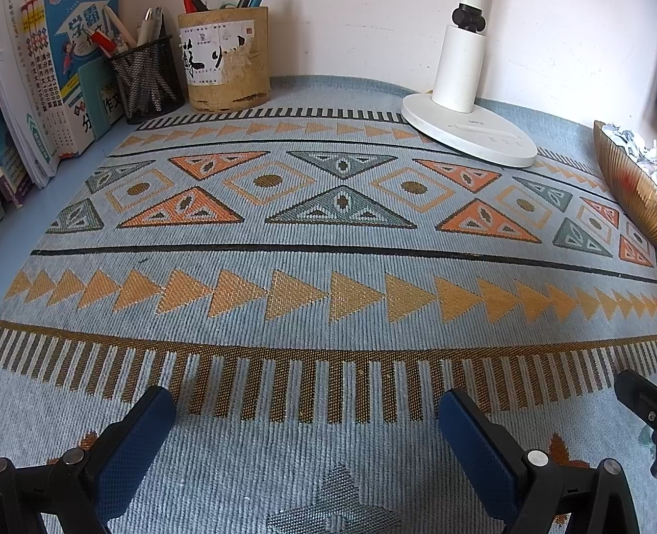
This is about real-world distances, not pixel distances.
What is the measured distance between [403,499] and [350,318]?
0.079 metres

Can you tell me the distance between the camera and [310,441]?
0.099 m

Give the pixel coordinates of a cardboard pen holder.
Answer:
[225, 56]

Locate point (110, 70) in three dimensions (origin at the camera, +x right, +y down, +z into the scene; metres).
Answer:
(-0.261, -0.259, 0.263)

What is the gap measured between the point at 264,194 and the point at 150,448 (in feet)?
0.521

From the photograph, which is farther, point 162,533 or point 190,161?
point 190,161

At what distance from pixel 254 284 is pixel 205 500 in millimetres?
97

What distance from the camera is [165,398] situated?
0.309 ft

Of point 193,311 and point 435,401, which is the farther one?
point 193,311

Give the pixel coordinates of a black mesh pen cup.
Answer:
(146, 81)

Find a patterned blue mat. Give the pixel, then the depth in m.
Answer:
[307,264], 0.155 m

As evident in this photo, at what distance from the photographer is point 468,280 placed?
0.156m

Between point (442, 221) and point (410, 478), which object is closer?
point (410, 478)

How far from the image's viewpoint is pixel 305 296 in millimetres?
142

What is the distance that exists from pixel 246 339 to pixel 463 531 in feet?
0.387

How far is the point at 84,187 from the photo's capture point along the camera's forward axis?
20.6 centimetres

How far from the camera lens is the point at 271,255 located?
15.8 cm

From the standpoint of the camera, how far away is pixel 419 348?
0.418ft

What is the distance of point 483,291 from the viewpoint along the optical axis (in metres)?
0.151

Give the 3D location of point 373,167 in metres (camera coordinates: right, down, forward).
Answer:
(0.034, -0.075, 0.225)
